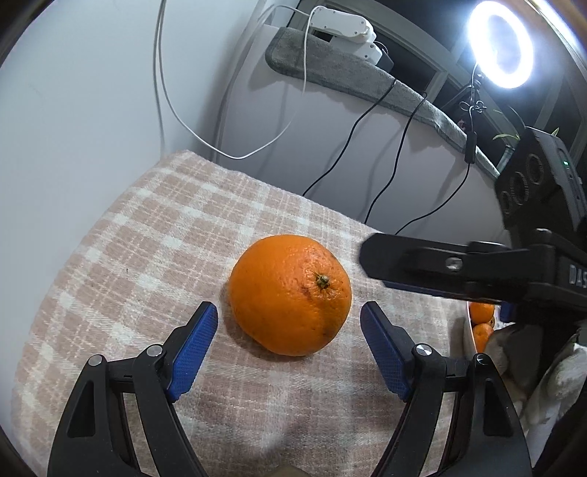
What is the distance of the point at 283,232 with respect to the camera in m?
0.204

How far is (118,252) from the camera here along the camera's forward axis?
4.83 inches

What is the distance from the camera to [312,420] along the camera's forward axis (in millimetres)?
101

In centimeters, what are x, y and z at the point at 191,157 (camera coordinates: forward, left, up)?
(22.7, 11.5, 9.3)

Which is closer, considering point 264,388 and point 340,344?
point 264,388

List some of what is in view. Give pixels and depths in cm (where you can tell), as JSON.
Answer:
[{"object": "orange", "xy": [290, 296], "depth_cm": 10.3}, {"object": "ring light", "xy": [502, 44]}, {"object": "pink checked cloth", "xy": [146, 257], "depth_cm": 13.2}]

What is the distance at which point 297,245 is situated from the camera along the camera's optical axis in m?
0.122

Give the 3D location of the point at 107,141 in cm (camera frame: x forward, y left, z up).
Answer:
(11.1, 13.5, 7.2)

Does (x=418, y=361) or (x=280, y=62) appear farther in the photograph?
(x=280, y=62)

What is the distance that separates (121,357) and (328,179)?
0.424m

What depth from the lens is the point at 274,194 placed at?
9.35 inches

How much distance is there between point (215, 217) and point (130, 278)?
0.088 meters

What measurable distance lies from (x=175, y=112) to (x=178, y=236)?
0.505 ft

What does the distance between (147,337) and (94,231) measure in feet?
0.311

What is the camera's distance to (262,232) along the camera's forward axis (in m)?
0.193

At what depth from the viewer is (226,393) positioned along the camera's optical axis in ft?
0.319

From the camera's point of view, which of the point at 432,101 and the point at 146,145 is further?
the point at 432,101

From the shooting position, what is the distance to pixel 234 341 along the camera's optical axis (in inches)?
4.81
